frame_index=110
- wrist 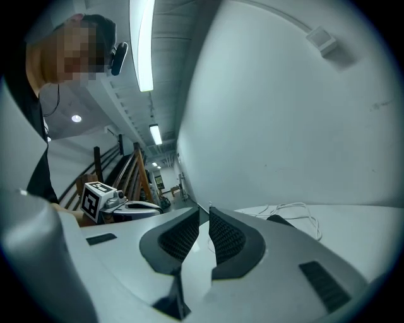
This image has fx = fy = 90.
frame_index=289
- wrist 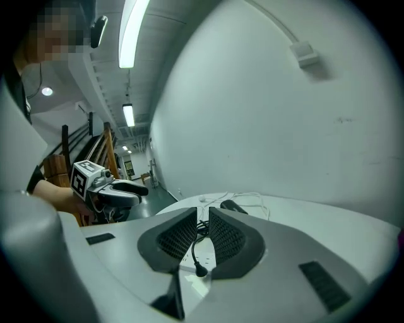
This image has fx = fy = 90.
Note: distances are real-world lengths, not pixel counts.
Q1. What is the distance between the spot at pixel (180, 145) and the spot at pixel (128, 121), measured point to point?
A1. ~199.7 cm

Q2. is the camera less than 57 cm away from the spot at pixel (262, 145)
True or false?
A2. true

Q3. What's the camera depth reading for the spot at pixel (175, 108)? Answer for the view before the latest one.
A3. ~197.5 cm

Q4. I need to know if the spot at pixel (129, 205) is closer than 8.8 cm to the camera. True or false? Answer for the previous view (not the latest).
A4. false

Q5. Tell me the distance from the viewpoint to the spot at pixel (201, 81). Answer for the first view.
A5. ~81.9 cm

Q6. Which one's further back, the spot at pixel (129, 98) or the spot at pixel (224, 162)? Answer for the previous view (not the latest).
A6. the spot at pixel (129, 98)

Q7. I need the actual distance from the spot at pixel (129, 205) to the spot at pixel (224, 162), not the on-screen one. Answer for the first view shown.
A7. ~81.1 cm

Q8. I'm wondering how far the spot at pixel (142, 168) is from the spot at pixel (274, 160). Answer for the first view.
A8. ~277.5 cm

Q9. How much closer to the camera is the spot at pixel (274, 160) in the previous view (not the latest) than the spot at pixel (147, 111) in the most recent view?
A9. 192.2 cm

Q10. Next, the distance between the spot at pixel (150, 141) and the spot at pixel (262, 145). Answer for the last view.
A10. ~353.2 cm

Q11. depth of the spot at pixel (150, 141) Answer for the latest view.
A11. ~312.8 cm

